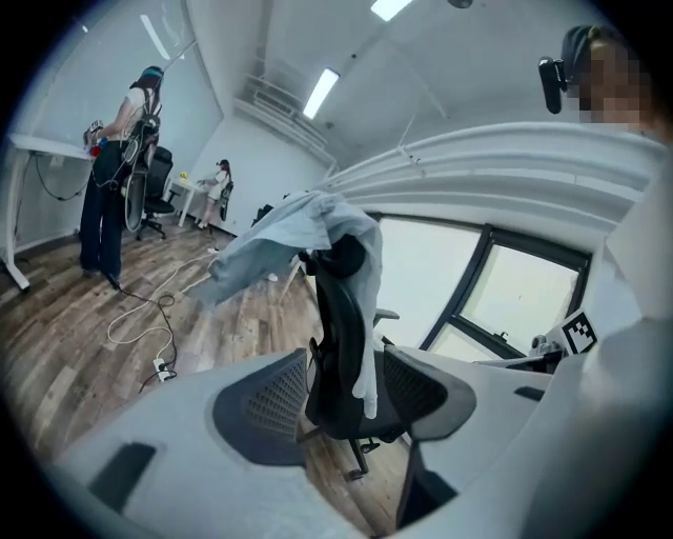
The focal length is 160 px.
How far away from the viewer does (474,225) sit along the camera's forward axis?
48.32 inches

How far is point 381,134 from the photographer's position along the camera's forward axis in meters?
2.420

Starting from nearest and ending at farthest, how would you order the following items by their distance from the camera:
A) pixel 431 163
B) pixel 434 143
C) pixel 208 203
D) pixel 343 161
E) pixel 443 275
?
pixel 434 143 < pixel 431 163 < pixel 443 275 < pixel 208 203 < pixel 343 161

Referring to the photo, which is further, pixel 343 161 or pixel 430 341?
pixel 343 161

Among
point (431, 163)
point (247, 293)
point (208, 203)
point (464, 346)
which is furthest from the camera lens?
point (208, 203)

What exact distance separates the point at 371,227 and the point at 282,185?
3904 millimetres

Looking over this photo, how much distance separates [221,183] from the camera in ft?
8.546

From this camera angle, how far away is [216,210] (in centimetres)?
287.8

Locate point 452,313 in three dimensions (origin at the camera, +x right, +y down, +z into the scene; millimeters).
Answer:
(928, 364, 1160)

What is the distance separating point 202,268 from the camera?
5.021 ft

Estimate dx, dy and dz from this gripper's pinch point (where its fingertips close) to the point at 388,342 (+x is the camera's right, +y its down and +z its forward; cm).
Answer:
(44.0, 65.1, 132.0)

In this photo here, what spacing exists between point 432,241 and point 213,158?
443.2cm

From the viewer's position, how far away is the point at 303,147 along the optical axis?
325.3 cm

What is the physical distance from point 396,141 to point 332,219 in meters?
2.879

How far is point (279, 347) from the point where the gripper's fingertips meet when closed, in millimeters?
1325

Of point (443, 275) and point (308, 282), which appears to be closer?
point (443, 275)

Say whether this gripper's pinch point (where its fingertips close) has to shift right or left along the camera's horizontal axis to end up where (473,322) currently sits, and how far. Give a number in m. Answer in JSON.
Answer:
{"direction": "right", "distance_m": 1.055}

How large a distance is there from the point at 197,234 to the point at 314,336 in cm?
278.8

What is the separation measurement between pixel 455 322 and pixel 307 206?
1.419m

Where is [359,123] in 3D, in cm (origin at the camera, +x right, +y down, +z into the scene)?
(32.4, -279.8, 240.5)

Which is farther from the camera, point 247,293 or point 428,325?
point 247,293

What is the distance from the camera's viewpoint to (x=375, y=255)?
286 millimetres

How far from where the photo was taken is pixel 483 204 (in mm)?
968

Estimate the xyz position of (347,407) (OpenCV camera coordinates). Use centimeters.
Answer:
(1.6, 42.0, 39.5)

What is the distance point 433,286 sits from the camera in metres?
1.442

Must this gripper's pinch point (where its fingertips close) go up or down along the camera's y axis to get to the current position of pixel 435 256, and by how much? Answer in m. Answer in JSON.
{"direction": "up", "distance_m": 0.196}

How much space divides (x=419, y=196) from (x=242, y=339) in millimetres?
2167
